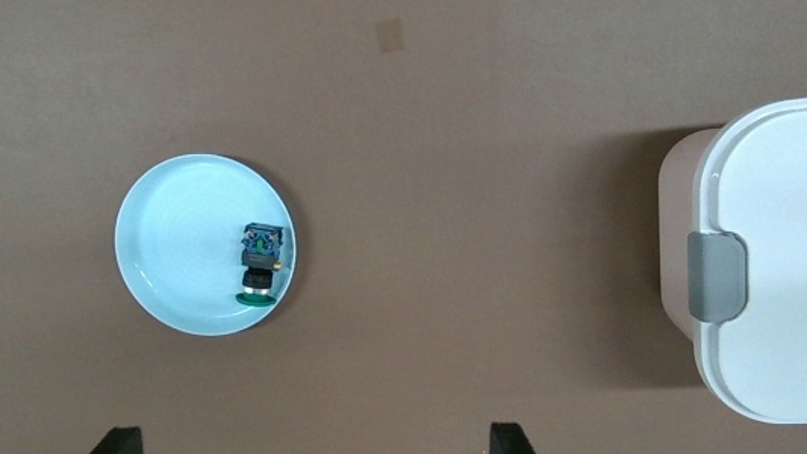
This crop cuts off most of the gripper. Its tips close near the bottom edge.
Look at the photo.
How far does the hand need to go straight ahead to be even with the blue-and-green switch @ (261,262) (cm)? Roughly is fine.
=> Estimated 40 cm.
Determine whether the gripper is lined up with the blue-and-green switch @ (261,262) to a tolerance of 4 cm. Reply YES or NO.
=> NO.
